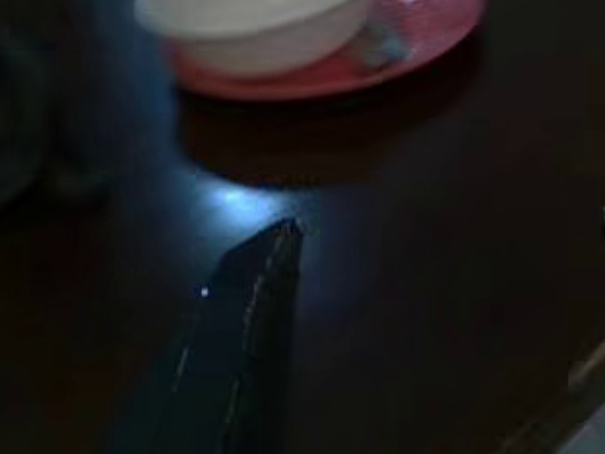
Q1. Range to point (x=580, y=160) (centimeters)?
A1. 38.1 cm.

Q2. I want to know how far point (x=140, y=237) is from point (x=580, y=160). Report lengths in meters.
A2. 0.221 m.

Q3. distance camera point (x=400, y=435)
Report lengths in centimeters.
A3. 29.0 cm.

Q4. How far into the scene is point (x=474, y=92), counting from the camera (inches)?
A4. 17.5 in.

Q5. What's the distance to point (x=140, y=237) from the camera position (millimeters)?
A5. 406 mm.

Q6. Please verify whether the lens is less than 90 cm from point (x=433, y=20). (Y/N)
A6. Y.

